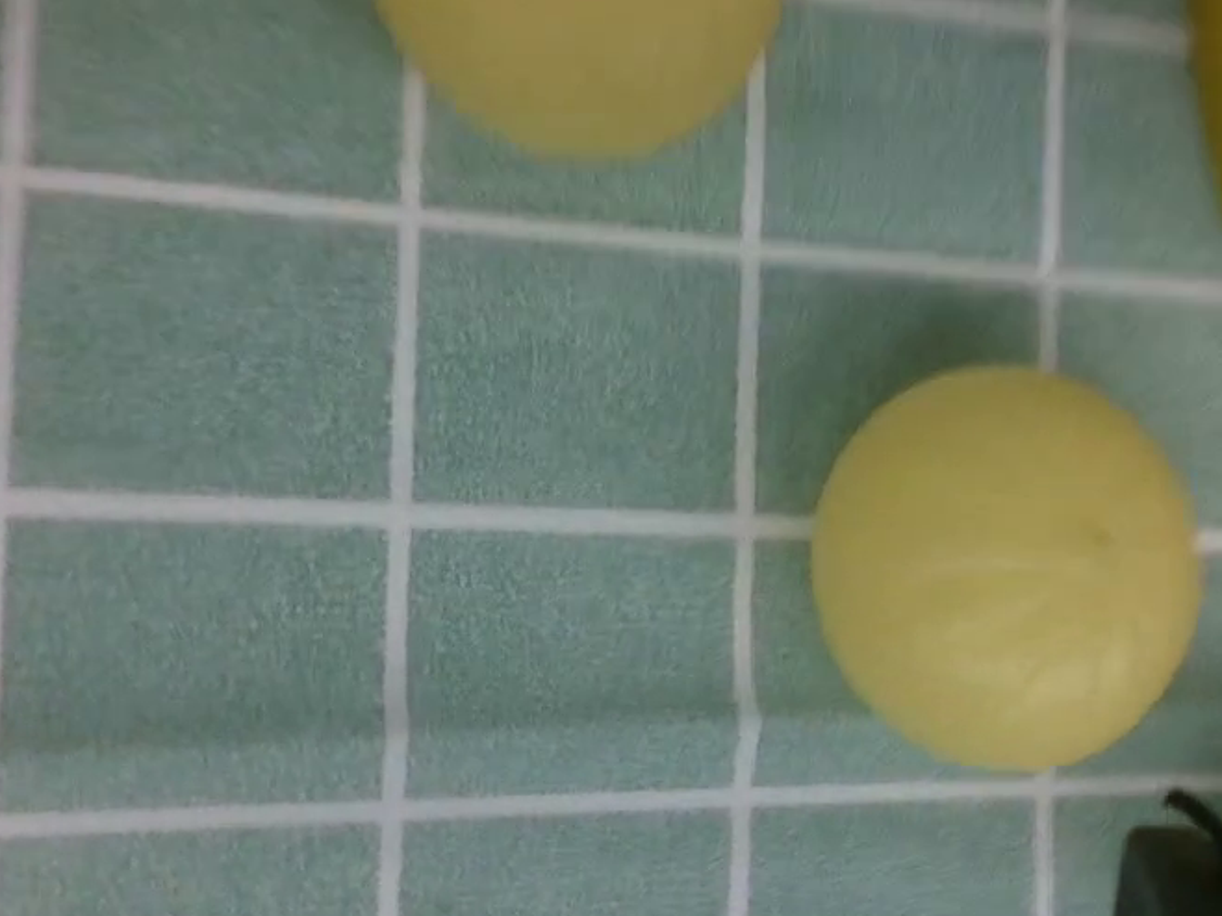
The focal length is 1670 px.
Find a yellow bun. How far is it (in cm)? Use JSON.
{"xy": [1007, 572], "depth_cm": 21.2}
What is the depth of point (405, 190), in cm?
22.4
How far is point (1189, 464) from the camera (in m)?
0.262
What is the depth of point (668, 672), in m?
0.232
